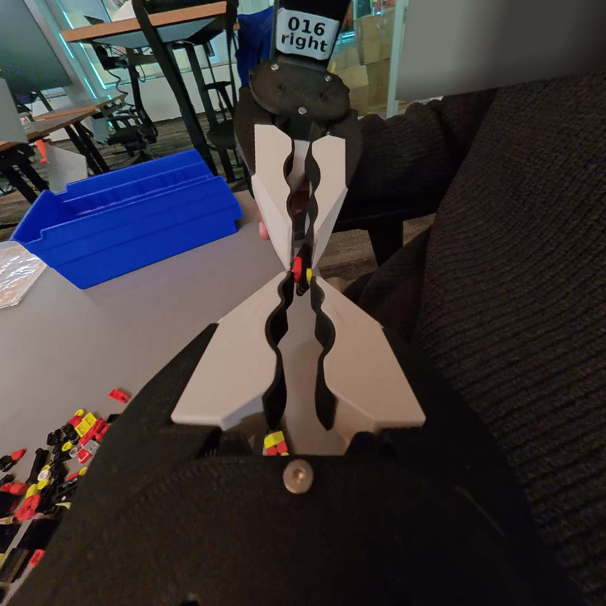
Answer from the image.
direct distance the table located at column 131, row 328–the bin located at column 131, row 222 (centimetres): 15.7
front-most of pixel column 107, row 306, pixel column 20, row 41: pixel column 107, row 306
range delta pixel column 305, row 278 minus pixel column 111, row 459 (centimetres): 9.3
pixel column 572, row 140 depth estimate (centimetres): 14.0
